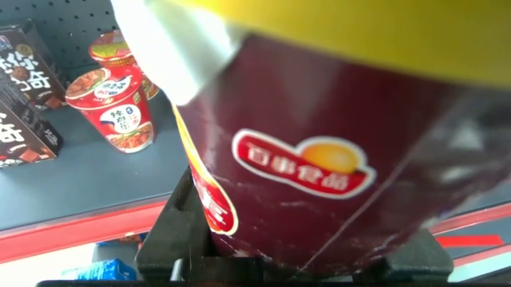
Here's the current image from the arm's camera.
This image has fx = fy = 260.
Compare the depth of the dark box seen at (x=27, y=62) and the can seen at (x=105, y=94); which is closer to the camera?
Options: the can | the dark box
the can

